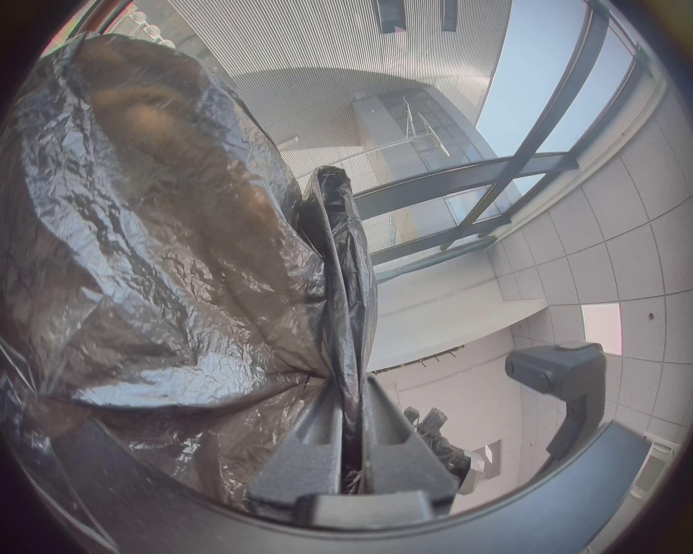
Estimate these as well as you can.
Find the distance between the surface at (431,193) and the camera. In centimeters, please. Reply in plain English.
The surface at (431,193) sits 113.0 centimeters from the camera.
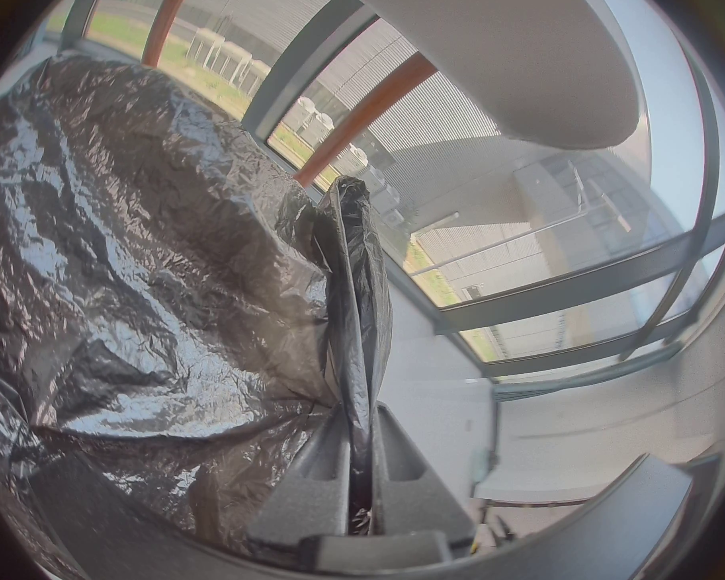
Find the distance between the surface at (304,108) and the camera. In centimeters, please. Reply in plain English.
The surface at (304,108) sits 54.7 centimeters from the camera.
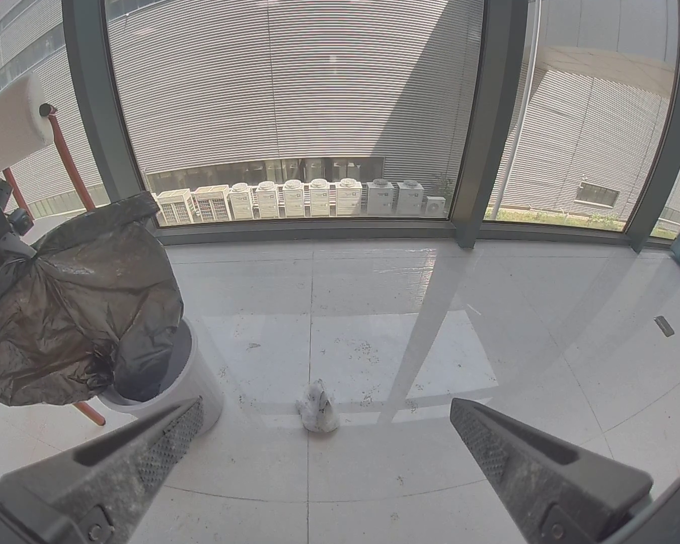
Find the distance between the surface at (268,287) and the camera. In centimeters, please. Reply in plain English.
The surface at (268,287) sits 88.5 centimeters from the camera.
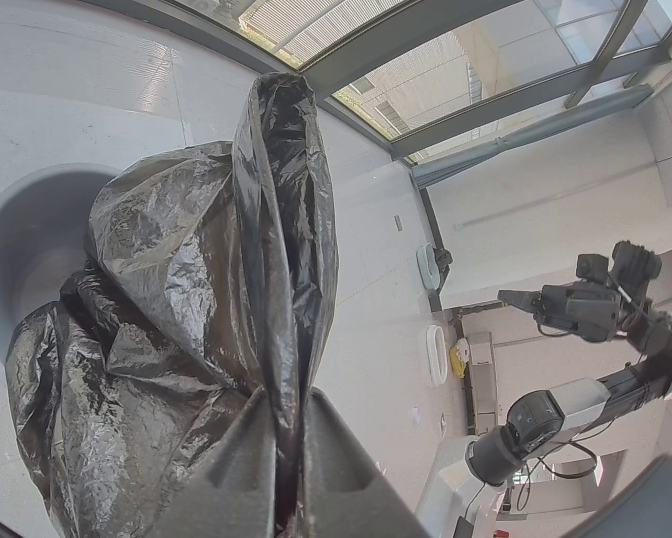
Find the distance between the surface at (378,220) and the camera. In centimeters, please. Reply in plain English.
The surface at (378,220) sits 157.8 centimeters from the camera.
